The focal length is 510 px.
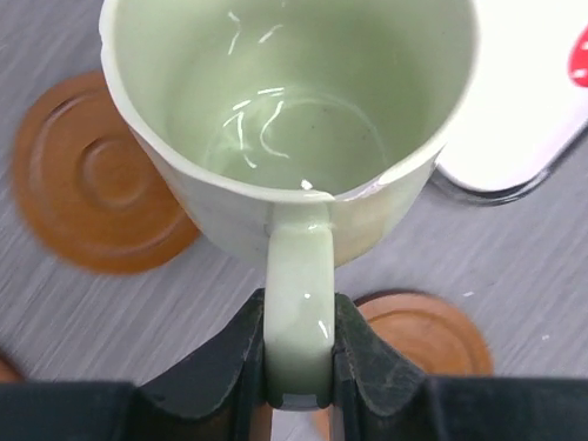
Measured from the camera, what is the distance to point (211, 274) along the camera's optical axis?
28.9 centimetres

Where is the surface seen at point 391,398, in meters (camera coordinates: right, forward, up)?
(0.014, 0.072, -0.026)

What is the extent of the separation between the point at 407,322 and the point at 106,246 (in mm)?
172

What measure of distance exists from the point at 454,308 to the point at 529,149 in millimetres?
99

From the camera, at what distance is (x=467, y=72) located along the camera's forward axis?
0.116 meters

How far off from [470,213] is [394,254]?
0.051 meters

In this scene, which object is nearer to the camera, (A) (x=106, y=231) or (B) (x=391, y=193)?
(B) (x=391, y=193)

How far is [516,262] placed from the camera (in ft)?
0.971

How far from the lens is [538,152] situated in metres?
0.282

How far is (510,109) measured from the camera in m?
0.287

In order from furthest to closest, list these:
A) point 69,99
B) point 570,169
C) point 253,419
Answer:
point 570,169 → point 69,99 → point 253,419

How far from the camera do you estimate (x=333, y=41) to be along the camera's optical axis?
168 mm

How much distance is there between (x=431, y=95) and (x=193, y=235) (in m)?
0.171

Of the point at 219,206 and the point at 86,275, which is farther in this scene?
the point at 86,275

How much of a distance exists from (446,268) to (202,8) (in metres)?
0.206

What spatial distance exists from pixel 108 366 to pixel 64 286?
2.05 inches

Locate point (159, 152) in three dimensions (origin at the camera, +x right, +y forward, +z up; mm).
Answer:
(-28, 108, 14)

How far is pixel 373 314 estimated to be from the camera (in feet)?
0.928

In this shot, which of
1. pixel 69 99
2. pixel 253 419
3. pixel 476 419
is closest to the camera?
pixel 476 419

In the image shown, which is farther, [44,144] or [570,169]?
[570,169]

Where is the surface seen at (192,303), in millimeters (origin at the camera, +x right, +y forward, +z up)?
(-58, 290, -48)

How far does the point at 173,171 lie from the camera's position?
11.0cm

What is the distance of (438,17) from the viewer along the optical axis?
130 mm
